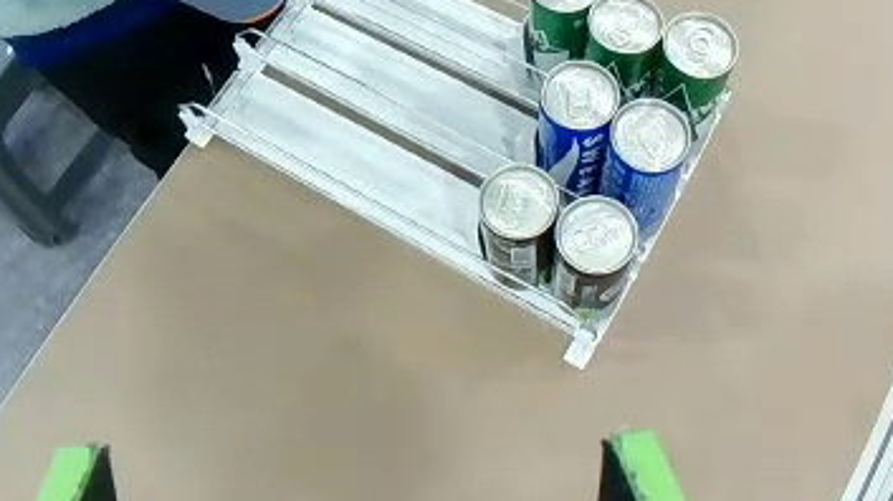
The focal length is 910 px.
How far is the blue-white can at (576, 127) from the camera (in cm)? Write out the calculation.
Physical size ≈ 4.6 cm
Edge pixels: (540, 120), (609, 135)
Size in pixels = √((609 - 540)² + (135 - 120)²) = 71 px
Depth = focal length × physical size / size in pixels = 910 × 4.6 / 71 = 59.0 cm
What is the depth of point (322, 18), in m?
0.792
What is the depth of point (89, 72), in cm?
89.6
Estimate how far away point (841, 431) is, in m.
0.588
